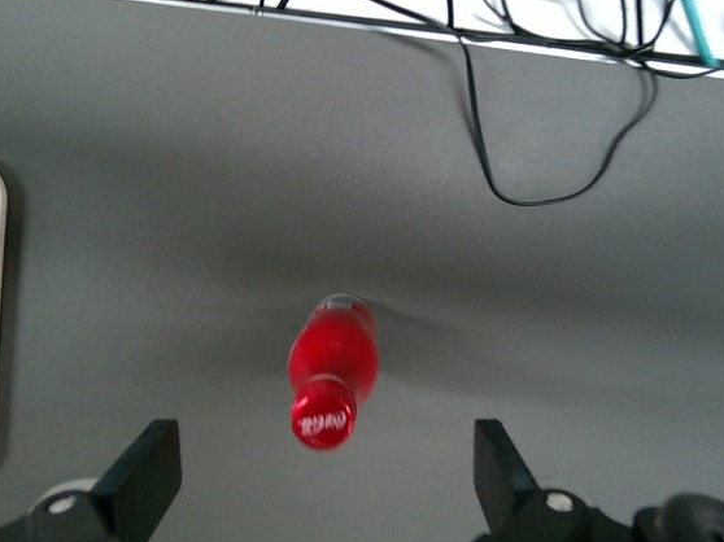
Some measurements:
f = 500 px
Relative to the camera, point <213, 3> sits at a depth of 37.1 cm.
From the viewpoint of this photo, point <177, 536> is 40.9 cm away.
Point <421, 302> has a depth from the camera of 39.1 cm.
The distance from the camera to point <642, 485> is 40.5 cm.
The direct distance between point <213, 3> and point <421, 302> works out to 27.9 cm.
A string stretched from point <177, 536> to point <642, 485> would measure 37.9 cm.
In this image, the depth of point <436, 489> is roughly 40.5 cm.
